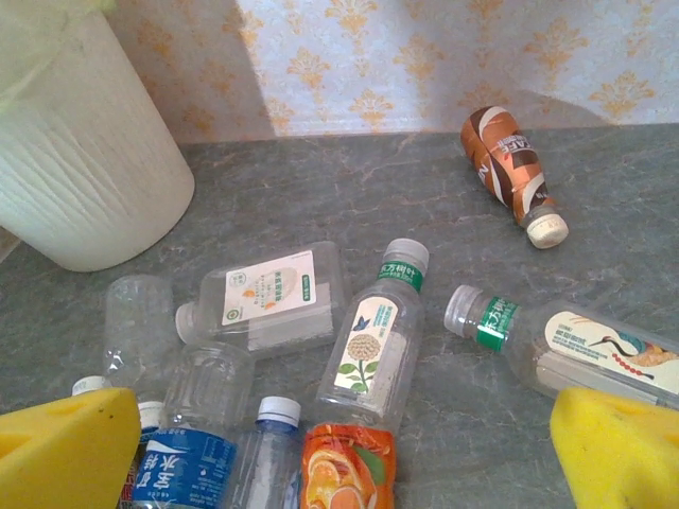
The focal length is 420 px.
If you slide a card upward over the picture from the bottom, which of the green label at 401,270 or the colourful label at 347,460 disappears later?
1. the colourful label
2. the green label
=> 2
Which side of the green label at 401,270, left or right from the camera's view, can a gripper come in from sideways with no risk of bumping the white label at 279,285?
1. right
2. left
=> 1
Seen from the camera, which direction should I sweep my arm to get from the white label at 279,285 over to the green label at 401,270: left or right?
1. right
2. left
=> 1
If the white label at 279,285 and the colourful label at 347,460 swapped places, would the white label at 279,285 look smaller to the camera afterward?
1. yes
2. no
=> 2
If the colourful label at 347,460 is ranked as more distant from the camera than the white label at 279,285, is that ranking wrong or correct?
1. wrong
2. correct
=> 1
